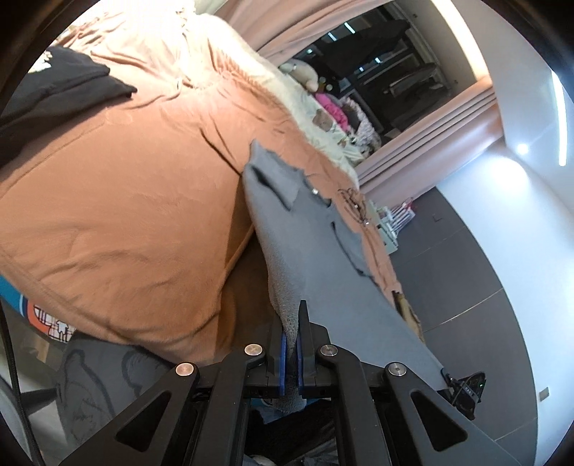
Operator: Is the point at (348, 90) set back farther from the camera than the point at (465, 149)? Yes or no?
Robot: yes
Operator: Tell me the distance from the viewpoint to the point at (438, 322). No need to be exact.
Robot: approximately 1.4 meters
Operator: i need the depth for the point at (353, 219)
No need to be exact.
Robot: approximately 1.0 meters
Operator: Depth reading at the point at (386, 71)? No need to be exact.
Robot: approximately 1.7 meters
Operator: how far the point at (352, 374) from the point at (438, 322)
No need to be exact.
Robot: approximately 1.9 meters
